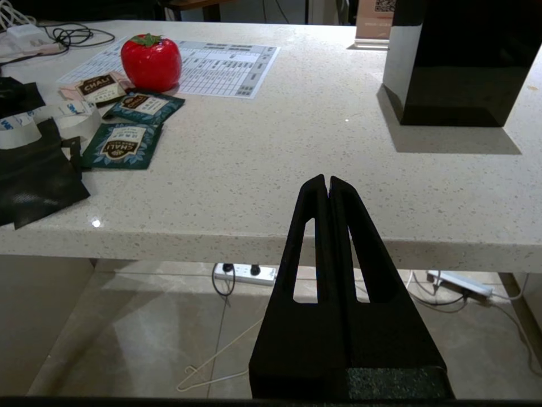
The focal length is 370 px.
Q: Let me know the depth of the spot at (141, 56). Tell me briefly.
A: 49.2 centimeters.
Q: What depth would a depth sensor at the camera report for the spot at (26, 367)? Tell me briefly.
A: About 116.0 centimeters from the camera.
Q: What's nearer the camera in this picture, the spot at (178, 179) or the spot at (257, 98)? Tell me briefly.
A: Looks like the spot at (178, 179).
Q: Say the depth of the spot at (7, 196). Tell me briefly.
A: The spot at (7, 196) sits about 34.5 centimeters away.
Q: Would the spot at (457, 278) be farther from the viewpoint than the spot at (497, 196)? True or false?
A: true
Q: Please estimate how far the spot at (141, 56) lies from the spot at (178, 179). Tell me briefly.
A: It comes to 22.0 centimeters.
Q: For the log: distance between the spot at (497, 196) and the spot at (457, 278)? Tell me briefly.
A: It's about 109.0 centimeters.
